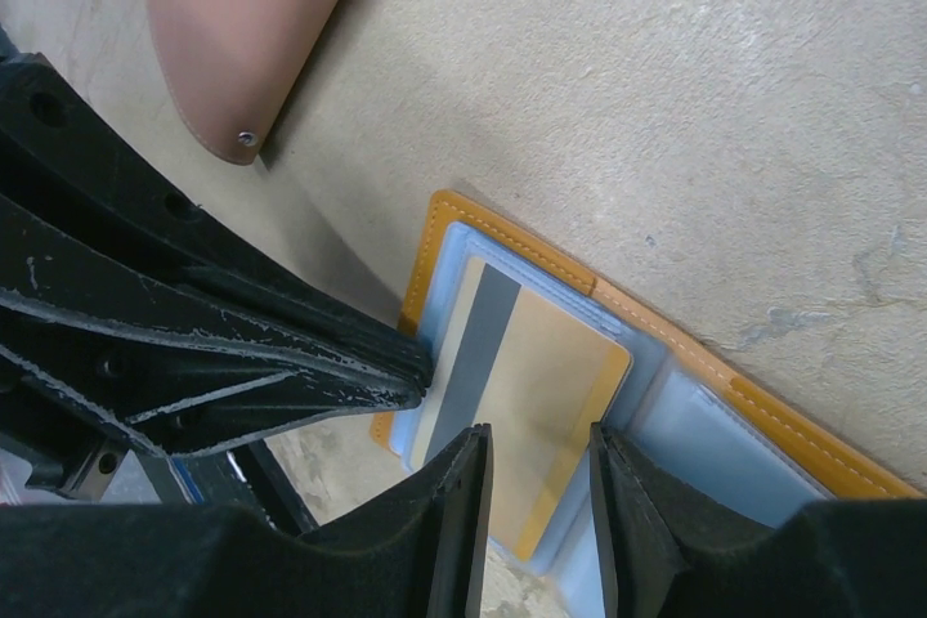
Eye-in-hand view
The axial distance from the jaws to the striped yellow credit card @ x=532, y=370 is 0.026 meters.
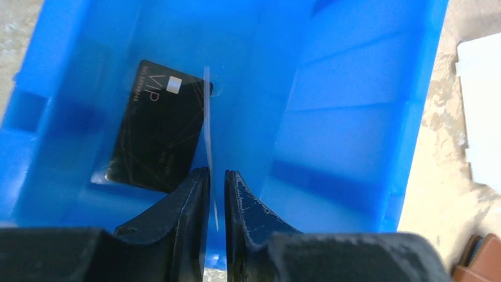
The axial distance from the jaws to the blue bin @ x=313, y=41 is 0.112 meters.
